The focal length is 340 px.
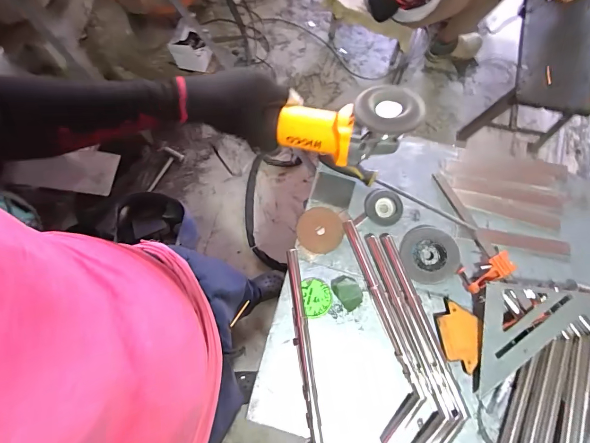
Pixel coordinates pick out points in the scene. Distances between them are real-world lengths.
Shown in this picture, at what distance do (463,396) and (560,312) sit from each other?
20.6 cm

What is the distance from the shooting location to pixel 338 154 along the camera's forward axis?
49.2 centimetres

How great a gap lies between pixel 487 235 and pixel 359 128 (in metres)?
0.33

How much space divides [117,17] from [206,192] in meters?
1.06

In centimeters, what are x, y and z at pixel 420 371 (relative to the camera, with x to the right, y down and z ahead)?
(20.1, 23.9, 54.5)

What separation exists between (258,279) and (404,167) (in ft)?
3.09

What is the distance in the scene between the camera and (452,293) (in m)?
0.59

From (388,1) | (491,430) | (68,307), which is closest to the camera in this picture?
(68,307)

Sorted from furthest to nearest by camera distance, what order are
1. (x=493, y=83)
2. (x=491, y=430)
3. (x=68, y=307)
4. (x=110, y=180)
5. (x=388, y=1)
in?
(x=493, y=83)
(x=388, y=1)
(x=110, y=180)
(x=491, y=430)
(x=68, y=307)

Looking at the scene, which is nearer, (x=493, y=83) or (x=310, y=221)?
(x=310, y=221)

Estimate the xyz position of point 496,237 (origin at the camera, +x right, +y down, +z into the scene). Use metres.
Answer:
(0.359, 0.028, 0.610)

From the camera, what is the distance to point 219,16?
1865mm

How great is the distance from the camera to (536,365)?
553mm

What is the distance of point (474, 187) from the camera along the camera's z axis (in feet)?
2.06

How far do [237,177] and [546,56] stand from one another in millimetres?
1302

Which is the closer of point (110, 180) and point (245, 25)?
point (110, 180)

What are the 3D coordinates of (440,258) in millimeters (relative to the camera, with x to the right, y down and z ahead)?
(249, 63, 585)

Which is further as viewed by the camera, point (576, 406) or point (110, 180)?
point (110, 180)

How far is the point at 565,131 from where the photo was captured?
164.7cm

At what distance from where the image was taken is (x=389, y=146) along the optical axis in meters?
0.47

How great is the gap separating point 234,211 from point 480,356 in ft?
3.89

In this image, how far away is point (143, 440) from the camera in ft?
1.07

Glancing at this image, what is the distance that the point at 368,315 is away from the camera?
583 millimetres
